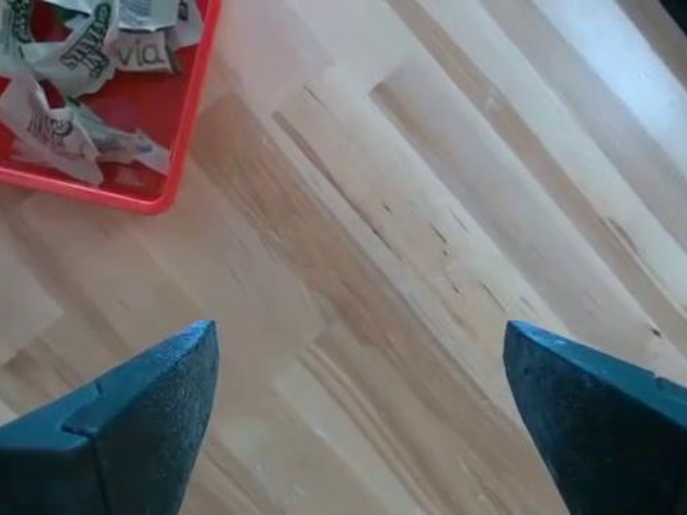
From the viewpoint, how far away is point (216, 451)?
213 mm

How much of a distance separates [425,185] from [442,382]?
0.103 meters

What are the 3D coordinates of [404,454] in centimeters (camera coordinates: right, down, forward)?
(3.0, 9.9, 23.3)

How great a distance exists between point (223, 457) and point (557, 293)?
0.636 feet

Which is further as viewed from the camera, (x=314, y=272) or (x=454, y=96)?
(x=454, y=96)

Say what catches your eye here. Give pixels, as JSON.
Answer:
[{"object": "basket", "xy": [168, 139]}]

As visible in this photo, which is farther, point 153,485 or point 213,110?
point 213,110

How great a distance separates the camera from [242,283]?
221 mm

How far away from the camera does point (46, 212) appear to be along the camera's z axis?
0.667 ft

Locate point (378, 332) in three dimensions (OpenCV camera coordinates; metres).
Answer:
(0.017, 0.038, 0.235)

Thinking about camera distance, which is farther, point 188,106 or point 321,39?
point 321,39

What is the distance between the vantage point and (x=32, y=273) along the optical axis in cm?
20.0

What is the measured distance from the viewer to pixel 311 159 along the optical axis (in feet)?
0.765

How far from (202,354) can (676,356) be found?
28.9 centimetres

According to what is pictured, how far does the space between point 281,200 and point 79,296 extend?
103 mm

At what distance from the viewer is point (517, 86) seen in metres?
0.262

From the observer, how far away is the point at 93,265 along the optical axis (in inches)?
8.13

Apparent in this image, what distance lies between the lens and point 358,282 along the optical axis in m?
0.234
